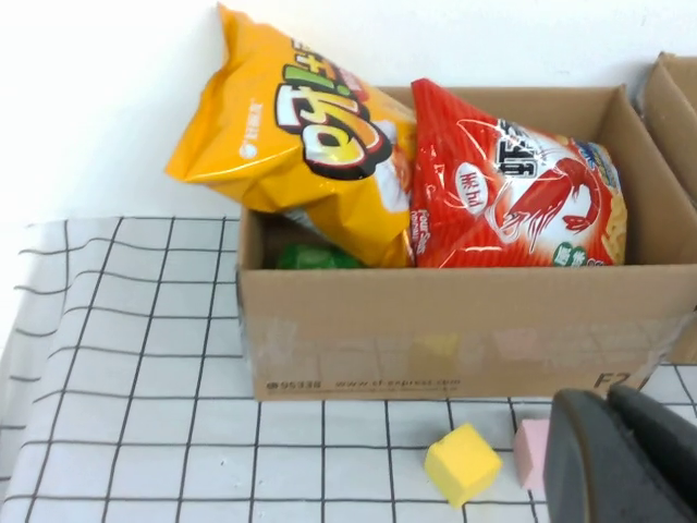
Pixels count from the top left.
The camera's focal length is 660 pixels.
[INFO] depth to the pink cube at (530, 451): 0.449 m
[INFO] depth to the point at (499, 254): 0.445 m
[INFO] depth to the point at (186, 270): 0.598 m
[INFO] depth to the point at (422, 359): 0.465 m
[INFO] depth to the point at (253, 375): 0.476 m
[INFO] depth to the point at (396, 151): 0.464 m
